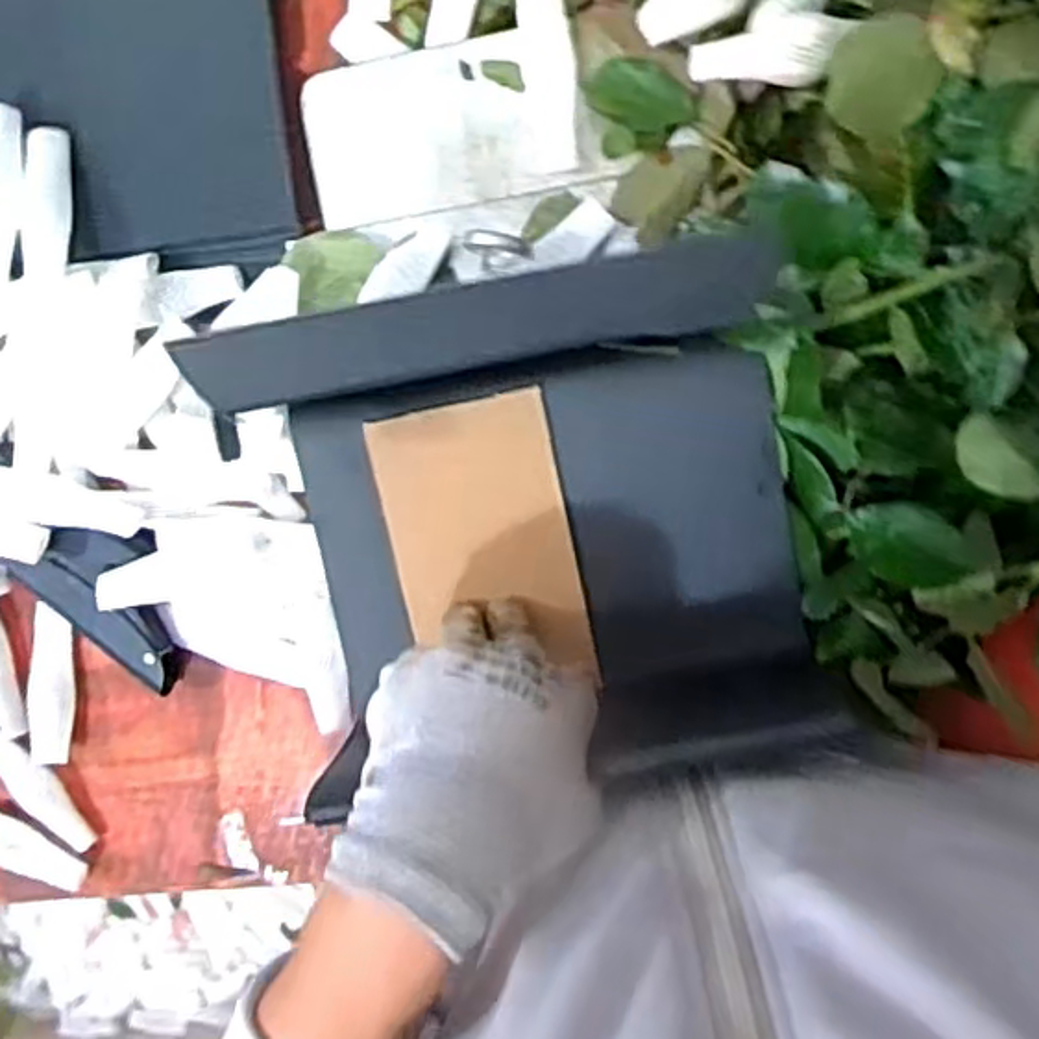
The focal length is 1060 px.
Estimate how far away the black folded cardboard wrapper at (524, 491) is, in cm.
42.6
